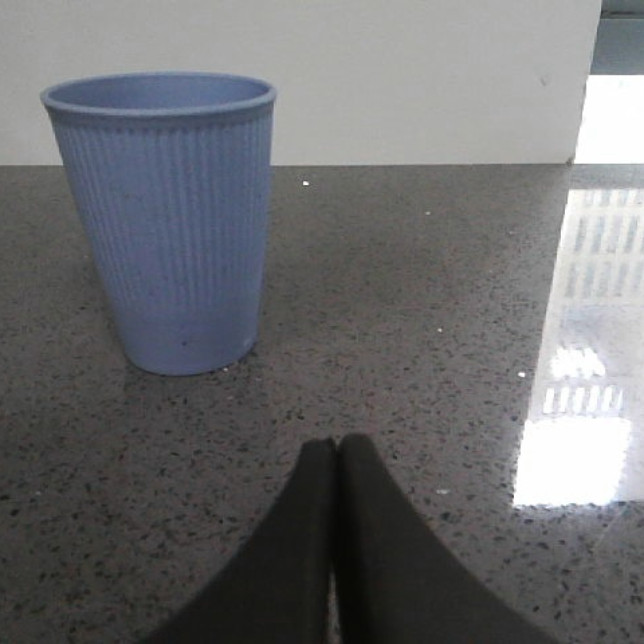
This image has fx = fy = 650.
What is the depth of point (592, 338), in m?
0.301
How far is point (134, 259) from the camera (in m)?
0.235
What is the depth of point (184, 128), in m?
0.210
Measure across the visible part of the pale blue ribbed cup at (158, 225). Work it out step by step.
Physical size ≈ 12.3 cm
Opposite edges: (158, 73), (158, 373)
Apparent size = 373 - 73 = 300 px
